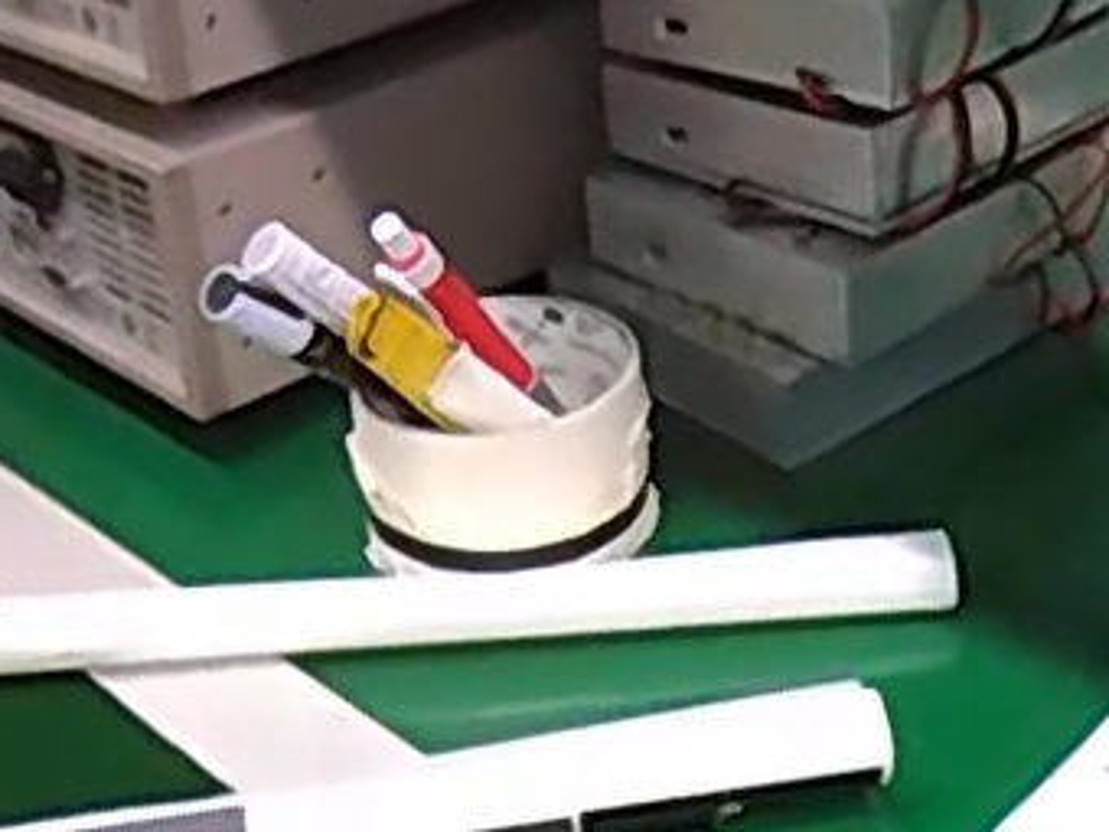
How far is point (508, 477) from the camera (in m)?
0.548
